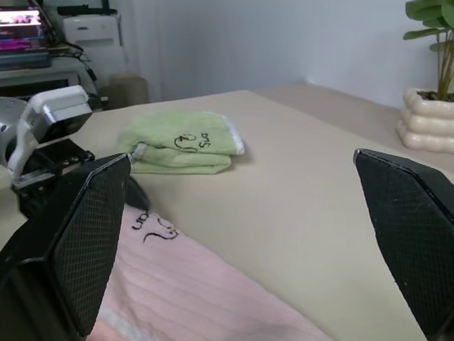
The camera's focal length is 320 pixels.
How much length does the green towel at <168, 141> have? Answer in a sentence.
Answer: It comes to about 16.7 cm.
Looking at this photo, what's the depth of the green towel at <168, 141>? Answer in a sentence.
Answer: It's 43.2 cm away.
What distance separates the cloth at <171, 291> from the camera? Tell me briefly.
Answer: Around 24.9 cm.
